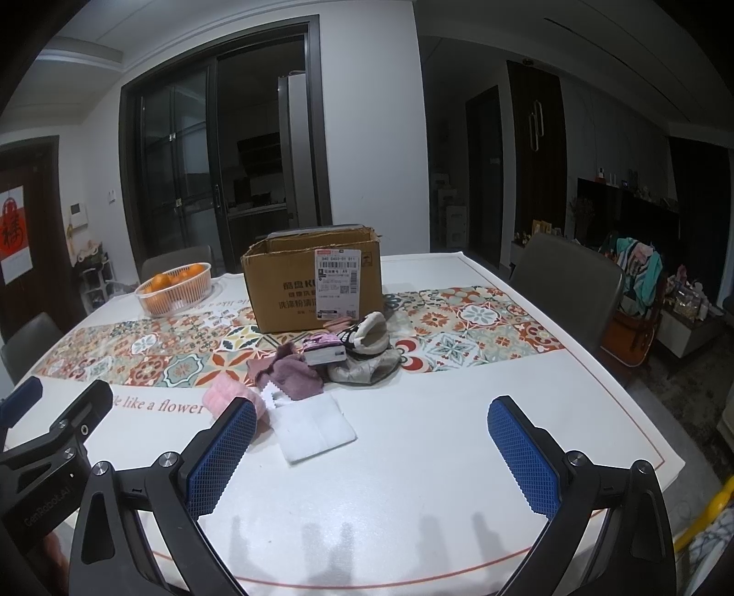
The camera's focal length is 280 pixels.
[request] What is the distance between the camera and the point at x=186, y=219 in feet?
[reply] Roughly 5.3 ft from the viewpoint.
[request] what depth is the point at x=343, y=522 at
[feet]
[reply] That's 0.7 ft.
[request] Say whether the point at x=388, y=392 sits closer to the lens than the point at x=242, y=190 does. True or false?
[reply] true
